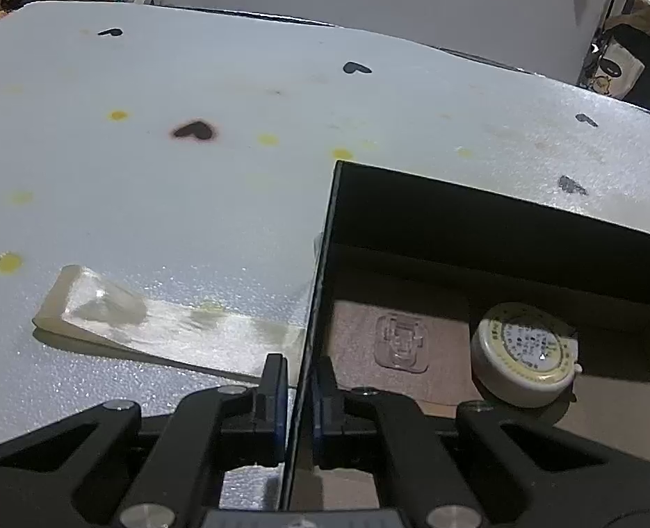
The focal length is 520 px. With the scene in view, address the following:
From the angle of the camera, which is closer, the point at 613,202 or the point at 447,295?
the point at 447,295

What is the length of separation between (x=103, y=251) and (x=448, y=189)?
16.8cm

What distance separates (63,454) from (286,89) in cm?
37.6

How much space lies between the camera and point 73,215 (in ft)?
0.847

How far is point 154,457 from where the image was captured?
7.4cm

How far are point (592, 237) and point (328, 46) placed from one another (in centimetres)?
36.9

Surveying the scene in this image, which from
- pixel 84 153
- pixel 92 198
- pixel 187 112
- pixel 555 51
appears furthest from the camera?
pixel 555 51

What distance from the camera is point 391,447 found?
0.080 meters

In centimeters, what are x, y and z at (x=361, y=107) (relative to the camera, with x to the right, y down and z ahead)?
(3.0, -12.6, 40.6)

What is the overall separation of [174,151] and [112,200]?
0.063m

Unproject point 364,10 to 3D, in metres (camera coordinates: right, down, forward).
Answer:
(0.103, -0.624, 1.169)

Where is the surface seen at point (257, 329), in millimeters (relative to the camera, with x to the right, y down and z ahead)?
(-30, 29, 227)

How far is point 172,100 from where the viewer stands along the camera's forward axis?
0.367m

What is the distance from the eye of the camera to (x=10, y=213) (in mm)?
250

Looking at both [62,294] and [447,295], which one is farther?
[447,295]

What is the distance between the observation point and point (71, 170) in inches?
11.24

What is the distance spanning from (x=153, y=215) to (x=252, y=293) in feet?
0.249

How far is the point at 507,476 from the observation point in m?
0.071

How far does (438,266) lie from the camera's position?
0.240m

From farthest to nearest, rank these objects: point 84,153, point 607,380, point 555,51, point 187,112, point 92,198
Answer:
point 555,51
point 187,112
point 84,153
point 92,198
point 607,380

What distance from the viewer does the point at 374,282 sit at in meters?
0.236

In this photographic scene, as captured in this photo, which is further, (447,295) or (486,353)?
(447,295)

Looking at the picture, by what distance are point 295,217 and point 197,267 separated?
0.067 metres
